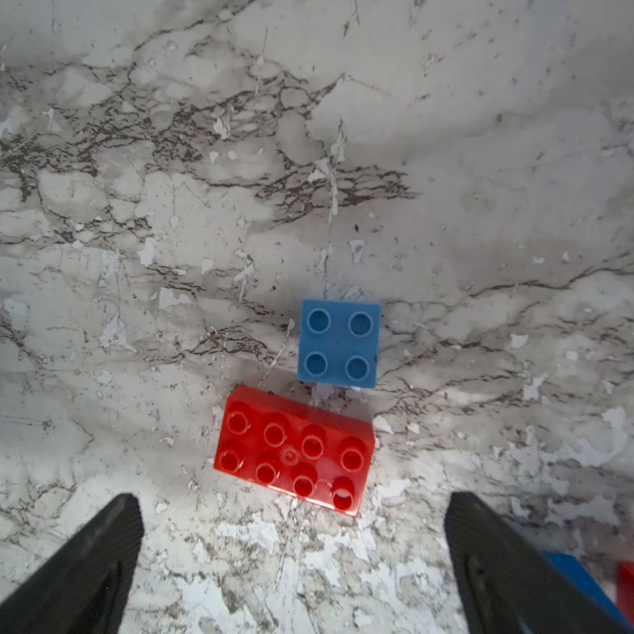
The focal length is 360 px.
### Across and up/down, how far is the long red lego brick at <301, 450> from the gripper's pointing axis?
It's 0.6 centimetres to the right and 2.5 centimetres down.

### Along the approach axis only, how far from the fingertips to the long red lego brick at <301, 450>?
I'd say 4.7 centimetres.

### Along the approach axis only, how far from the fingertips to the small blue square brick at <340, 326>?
I'd say 6.3 centimetres.

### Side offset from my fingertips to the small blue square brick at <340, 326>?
2.1 centimetres to the right, roughly.

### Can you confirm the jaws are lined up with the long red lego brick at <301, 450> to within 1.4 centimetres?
no

